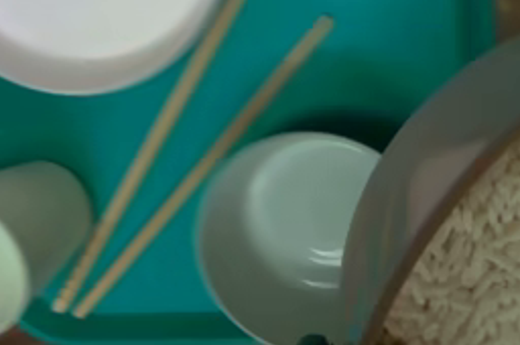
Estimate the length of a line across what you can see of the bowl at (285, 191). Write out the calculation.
Physical span ≈ 10.8 cm
Edges: (256, 338), (299, 133)
Apparent span = √((299 - 256)² + (338 - 133)²) = 209 px
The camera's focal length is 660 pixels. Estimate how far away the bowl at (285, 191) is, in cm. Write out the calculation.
Depth = focal length × physical span / apparent span = 660 × 10.8 / 209 = 34.1 cm
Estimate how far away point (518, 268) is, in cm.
11.9
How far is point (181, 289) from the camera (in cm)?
38.8
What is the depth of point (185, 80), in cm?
35.4
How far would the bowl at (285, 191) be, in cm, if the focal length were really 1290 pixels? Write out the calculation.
Depth = focal length × physical span / apparent span = 1290 × 10.8 / 209 = 66.7 cm
